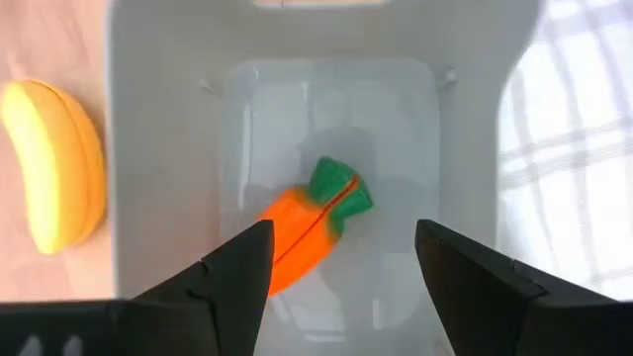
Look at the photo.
In a swap of the banana near [54, 162] and the carrot near [316, 226], is the carrot near [316, 226]'s trip across the image toward the right or left?

Left.

If a finger tracing straight across the picture must touch the banana near [54, 162] before the carrot near [316, 226], does it start from the left or right?

Left.

Would a line sliding down from the top of the photo reach the banana near [54, 162] before the carrot near [316, 226]?

Yes.

If you pan a magnifier downward starting at the photo's top edge, which of the carrot near [316, 226] or the banana near [54, 162] does it pass over first?

The banana.

